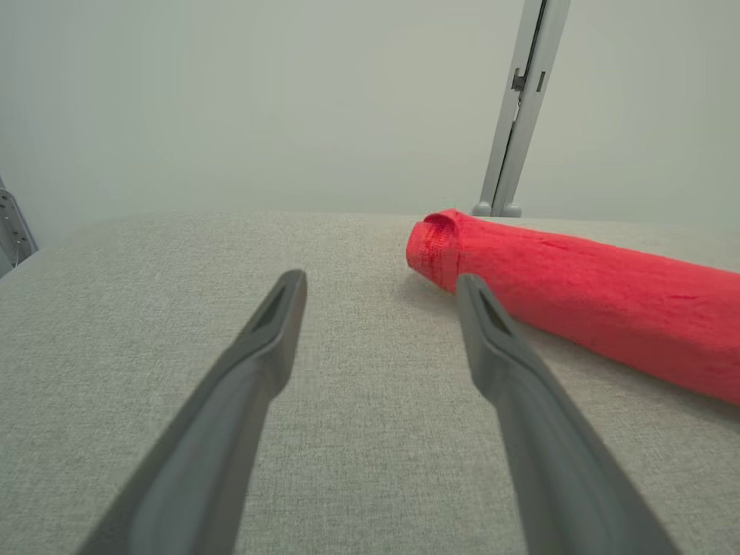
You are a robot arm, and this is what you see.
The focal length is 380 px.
Determine whether pixel (284, 236) or pixel (309, 511) is closer to the camera.
pixel (309, 511)
Which object has the greater depth, pixel (188, 345) or pixel (90, 108)?
pixel (90, 108)
Give the 3D distance separating pixel (309, 511) and pixel (90, 108). Answer in centimeters. Digits only.
78.5
For my depth test, please say which of pixel (386, 172) and pixel (267, 230) is the farther object.
pixel (386, 172)
What's the z-distance of pixel (240, 190) from the camera? Answer in centimeters. Digits only.
75.9
